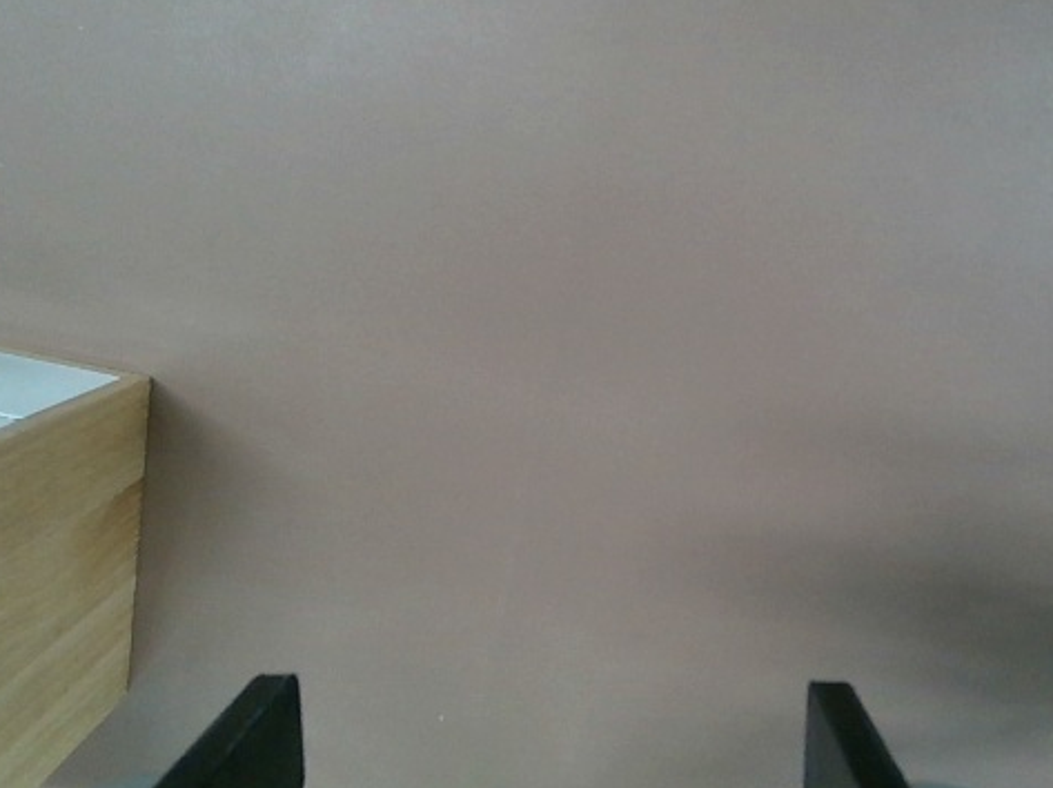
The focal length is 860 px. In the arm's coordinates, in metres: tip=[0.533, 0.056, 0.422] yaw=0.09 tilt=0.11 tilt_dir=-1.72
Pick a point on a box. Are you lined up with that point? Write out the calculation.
Box: at (21, 448)
Where the gripper would land: (611, 336)
Offset right in the picture ~ -0.317 m
Offset up in the picture ~ -0.037 m
Picture right, in the arm's axes = (cos(yaw), sin(yaw)) = (cos(0.09), sin(0.09)) = (0.996, 0.090)
Picture up, in the arm's axes = (-sin(yaw), cos(yaw)) = (-0.090, 0.996)
Move = offset right * picture right + offset up * picture up = -0.317 * (0.996, 0.090) + (-0.037) * (-0.090, 0.996) = (-0.312, -0.065) m
New position = tip + move = (0.533, 0.056) + (-0.312, -0.065) = (0.221, -0.009) m
Distance to move = sqrt((-0.312)**2 + (-0.065)**2) = 0.319 m
Lined up (within 0.02 m)? 0.319 >= 0.02, so no
